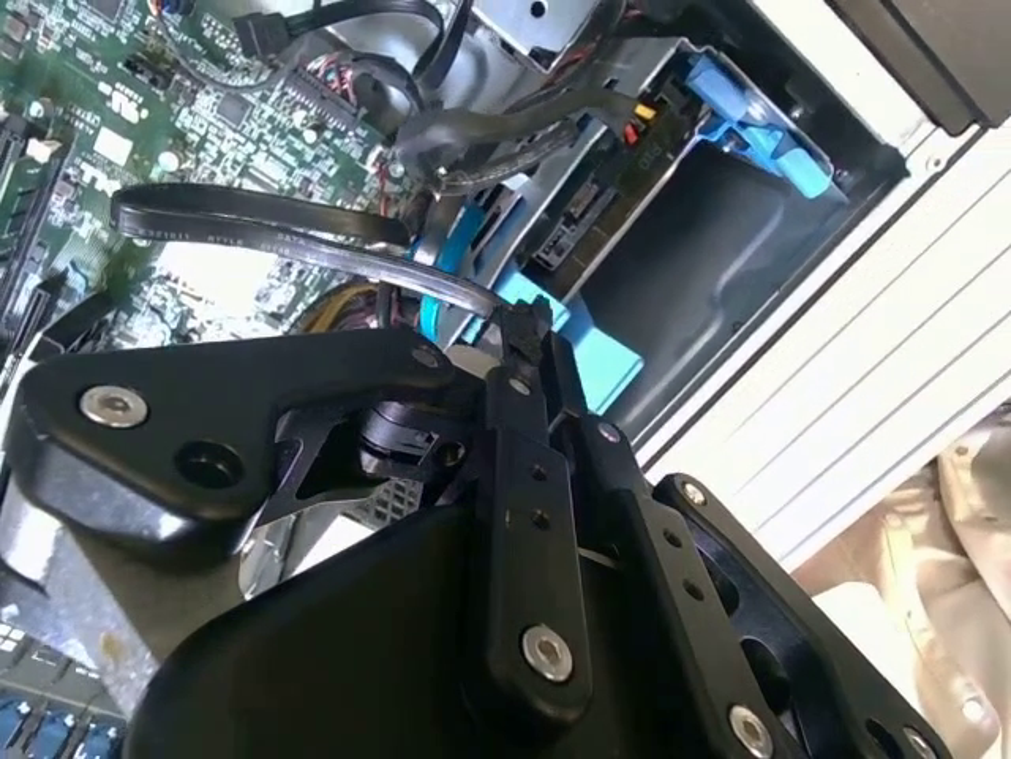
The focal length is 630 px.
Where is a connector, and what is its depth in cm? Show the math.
Position in the image: (264, 35)
Endpoints: (240, 41), (287, 26)
Size in the image = sqrt((287 - 240)^2 + (41 - 26)^2) = 49 px
Real size ≈ 1.9 cm
Depth = focal length * real size / size in the image = 630 * 1.9 / 49 = 24.4 cm
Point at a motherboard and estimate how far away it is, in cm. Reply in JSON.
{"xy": [103, 114], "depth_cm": 27.0}
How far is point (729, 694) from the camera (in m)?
0.067
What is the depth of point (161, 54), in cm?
26.1
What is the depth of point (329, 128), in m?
0.280
